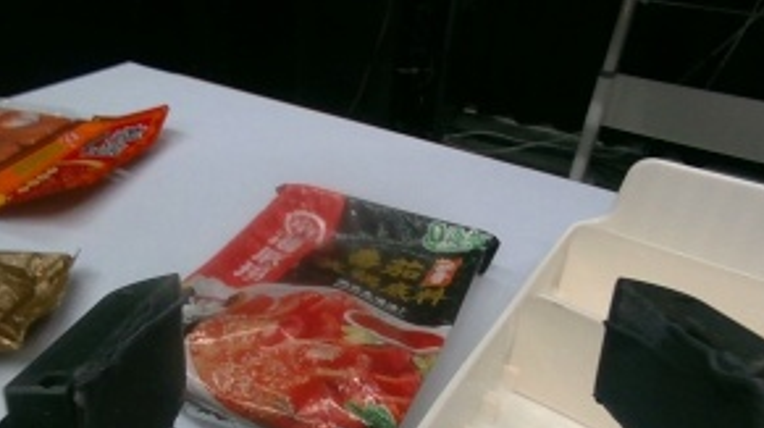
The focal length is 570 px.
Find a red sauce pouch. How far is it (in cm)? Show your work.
Position in the image: (326, 295)
Opposite edges: (197, 270), (433, 358)
Size in the image = √((433 - 197)² + (358 - 270)²) = 252 px
Actual size ≈ 13.5 cm
Depth = focal length × actual size / size in the image = 570 × 13.5 / 252 = 30.5 cm
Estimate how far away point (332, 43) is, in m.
1.541
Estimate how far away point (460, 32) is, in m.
1.591
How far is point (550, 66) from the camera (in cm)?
206.9
